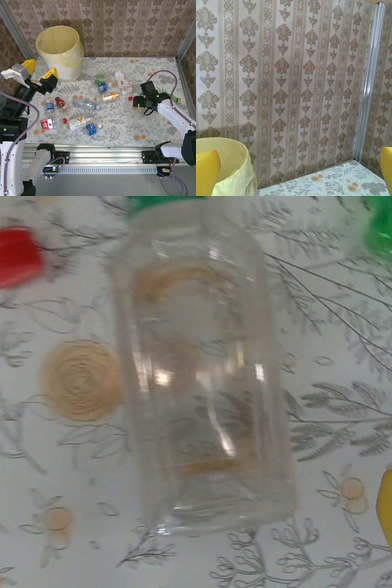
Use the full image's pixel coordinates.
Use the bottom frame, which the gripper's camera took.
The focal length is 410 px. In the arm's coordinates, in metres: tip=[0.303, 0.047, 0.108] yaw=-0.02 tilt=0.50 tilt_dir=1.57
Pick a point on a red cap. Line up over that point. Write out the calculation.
Red cap: pixel (3, 257)
Going straight down, the gripper lands at: (177, 429)
Error right in the image ≈ -0.071 m
Error up in the image ≈ 0.075 m
Image right, in the arm's axes = (cos(yaw), sin(yaw)) = (cos(-0.02), sin(-0.02)) = (1.000, -0.020)
Image up, in the arm's axes = (-sin(yaw), cos(yaw)) = (0.020, 1.000)
Move = error right · image right + error up · image up = -0.071 · (1.000, -0.020) + 0.075 · (0.020, 1.000) = (-0.069, 0.076) m
Goal = tip + move = (0.303, 0.047) + (-0.069, 0.076) = (0.234, 0.123) m
Distance to move = √((-0.069)² + 0.076²) = 0.103 m
Already lined up (within 0.02 m)? 0.103 ≥ 0.02, so no
